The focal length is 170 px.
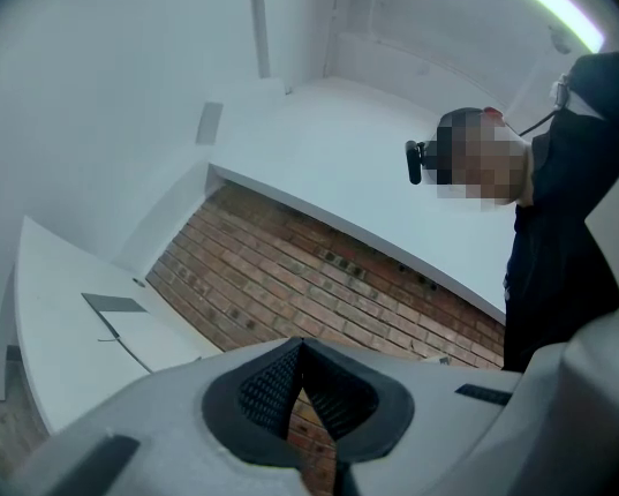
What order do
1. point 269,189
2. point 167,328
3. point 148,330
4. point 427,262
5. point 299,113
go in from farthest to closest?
point 299,113
point 269,189
point 427,262
point 167,328
point 148,330

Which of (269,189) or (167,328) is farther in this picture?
(269,189)

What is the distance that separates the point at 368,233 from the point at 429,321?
487mm

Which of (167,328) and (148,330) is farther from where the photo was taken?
(167,328)

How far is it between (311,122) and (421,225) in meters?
0.876

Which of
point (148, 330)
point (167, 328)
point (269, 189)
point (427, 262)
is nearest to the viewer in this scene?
point (148, 330)

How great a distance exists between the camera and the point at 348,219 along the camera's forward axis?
2.210 feet

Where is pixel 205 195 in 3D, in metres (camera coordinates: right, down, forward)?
(-0.568, -0.294, 0.850)

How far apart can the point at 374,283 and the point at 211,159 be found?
100.1 cm

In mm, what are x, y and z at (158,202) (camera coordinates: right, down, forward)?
(-670, -209, 613)

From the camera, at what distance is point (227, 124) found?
2.575 feet

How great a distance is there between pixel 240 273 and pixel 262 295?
0.135 metres

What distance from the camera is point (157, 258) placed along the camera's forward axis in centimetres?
68.5

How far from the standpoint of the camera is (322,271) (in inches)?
28.68

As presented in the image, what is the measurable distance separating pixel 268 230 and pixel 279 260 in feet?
0.530

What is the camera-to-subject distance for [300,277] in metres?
0.711

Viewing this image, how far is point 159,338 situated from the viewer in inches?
13.50

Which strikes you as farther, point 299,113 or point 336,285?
point 299,113

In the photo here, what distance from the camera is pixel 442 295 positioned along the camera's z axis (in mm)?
715

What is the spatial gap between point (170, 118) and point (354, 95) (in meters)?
1.473

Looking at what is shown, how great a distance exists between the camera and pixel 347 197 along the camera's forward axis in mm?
720

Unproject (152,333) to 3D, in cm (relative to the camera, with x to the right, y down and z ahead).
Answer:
(-41.8, 23.0, 33.6)

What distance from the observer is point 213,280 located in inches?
26.42
